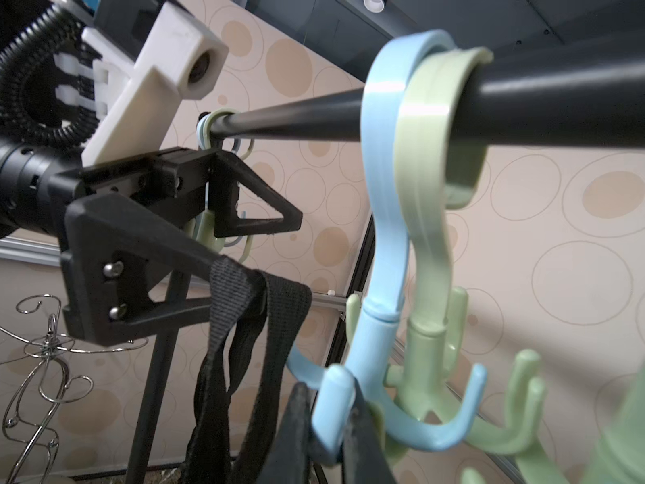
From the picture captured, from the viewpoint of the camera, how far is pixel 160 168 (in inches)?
6.38

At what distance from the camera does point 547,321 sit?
1.229 feet

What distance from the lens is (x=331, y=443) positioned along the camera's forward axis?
7.3 centimetres

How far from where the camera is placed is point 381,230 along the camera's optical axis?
0.083 meters

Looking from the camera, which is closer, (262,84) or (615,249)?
(615,249)

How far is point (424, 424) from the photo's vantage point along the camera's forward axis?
0.314ft

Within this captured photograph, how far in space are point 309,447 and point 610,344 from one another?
0.426m

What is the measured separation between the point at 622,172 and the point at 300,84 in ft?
1.823

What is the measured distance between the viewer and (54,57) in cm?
13.9

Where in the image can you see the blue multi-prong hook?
(385, 209)

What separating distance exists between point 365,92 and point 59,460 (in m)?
0.899

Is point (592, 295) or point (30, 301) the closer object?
point (592, 295)

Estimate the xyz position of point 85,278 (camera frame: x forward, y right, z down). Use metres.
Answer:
(0.110, -0.096, 0.014)

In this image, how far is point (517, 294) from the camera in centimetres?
41.4

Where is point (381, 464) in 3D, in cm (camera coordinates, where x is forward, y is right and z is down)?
(6.2, 1.4, 4.8)

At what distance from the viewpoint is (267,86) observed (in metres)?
0.570

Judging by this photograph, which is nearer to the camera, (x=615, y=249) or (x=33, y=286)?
(x=615, y=249)

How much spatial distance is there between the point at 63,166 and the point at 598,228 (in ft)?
1.770
